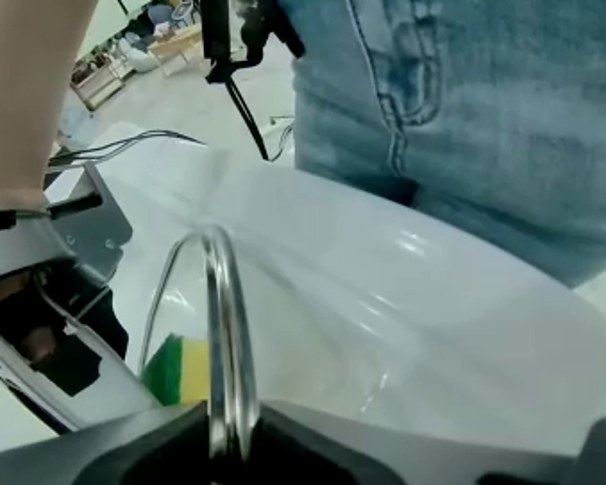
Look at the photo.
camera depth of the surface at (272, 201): 194mm
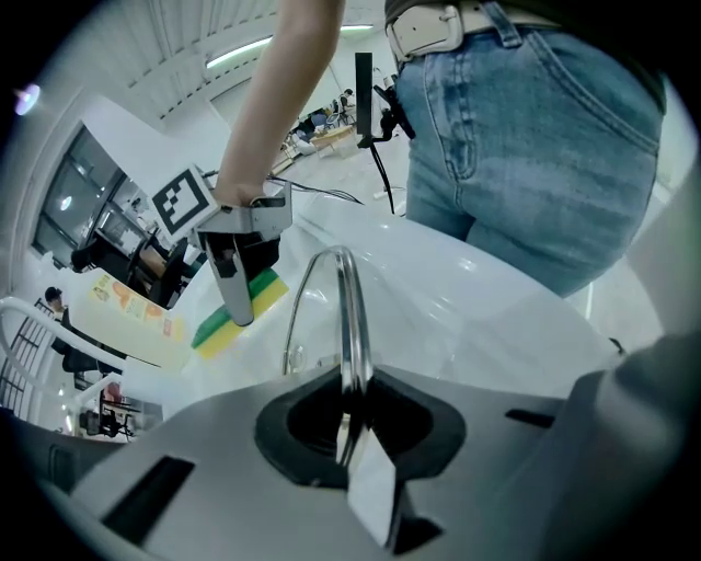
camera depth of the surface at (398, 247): 168mm
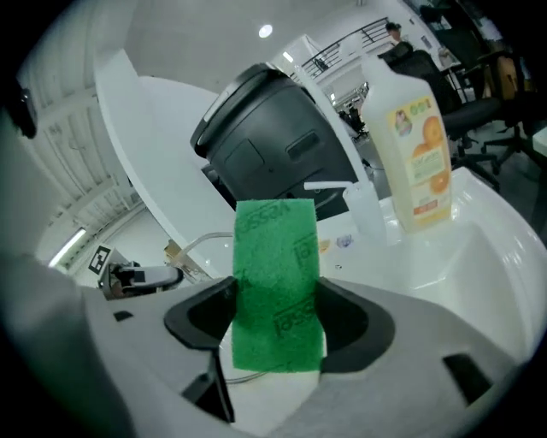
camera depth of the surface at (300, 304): 97mm
